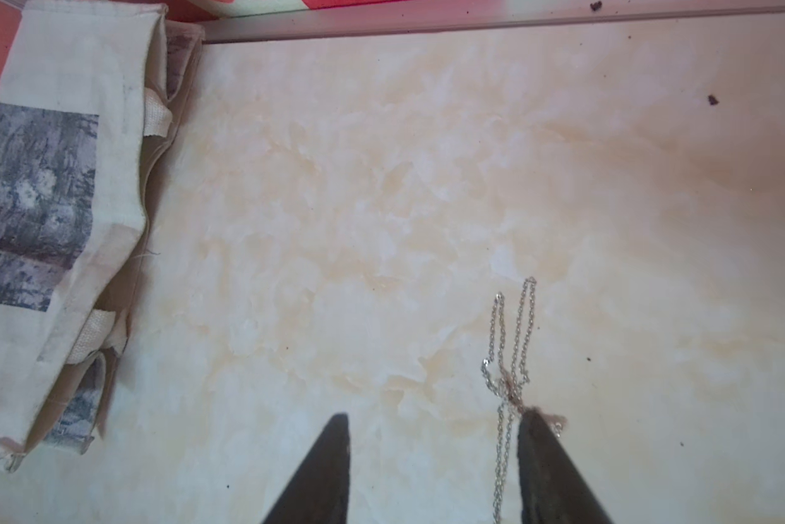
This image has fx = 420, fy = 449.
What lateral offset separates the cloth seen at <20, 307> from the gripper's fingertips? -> 0.336 m left
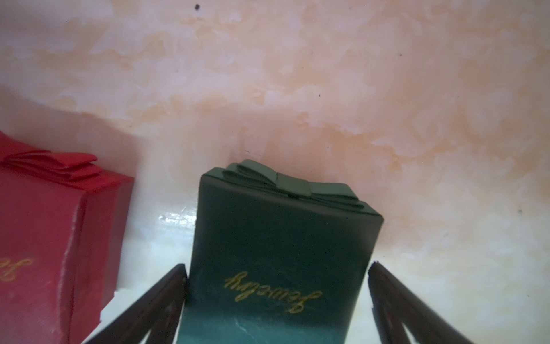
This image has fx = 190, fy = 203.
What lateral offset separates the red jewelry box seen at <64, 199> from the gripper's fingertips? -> 0.090 m left
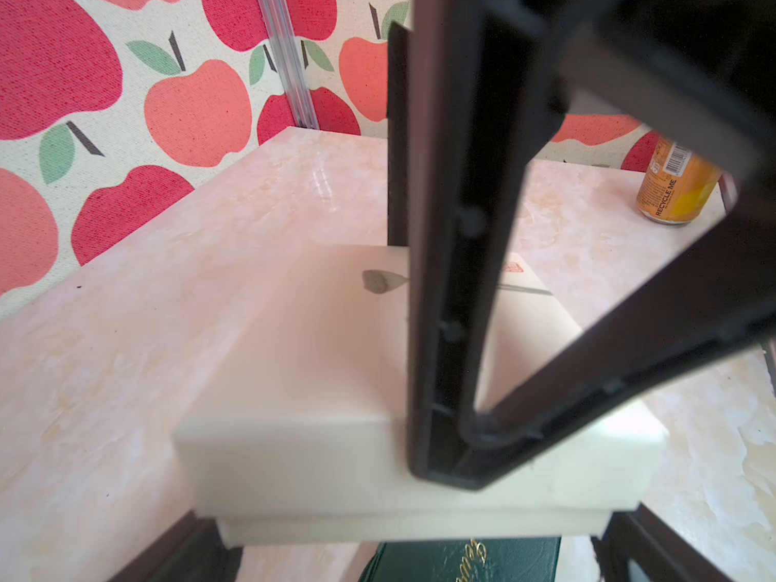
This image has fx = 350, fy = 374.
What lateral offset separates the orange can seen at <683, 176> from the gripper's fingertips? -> 0.268 m right
